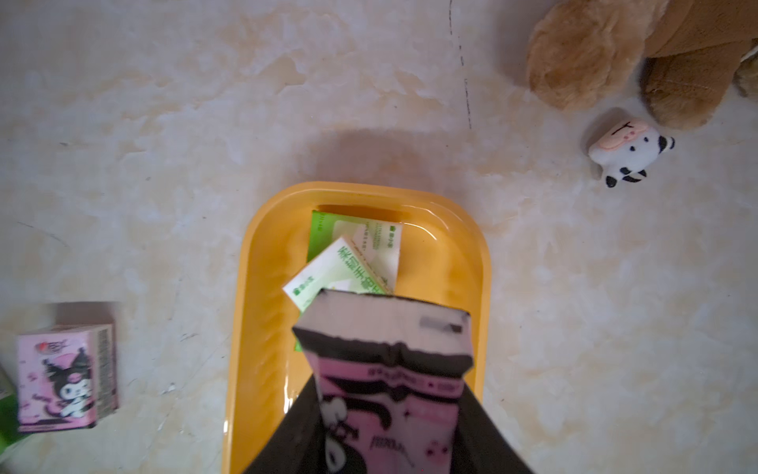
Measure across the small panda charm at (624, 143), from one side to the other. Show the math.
Real size ≈ 4.4 cm
Edges: (612, 127), (645, 169)
Apparent size = √((645 − 612)² + (169 − 127)²) = 53 px
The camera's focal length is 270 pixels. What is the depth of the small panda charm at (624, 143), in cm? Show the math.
Distance from the camera = focal length × real size / apparent size = 270 × 4.4 / 53 = 22.4 cm
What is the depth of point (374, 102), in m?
0.248
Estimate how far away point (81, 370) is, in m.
0.212
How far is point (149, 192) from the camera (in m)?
0.240
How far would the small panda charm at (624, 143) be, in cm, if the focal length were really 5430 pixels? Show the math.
Distance from the camera = focal length × real size / apparent size = 5430 × 4.4 / 53 = 450.8 cm
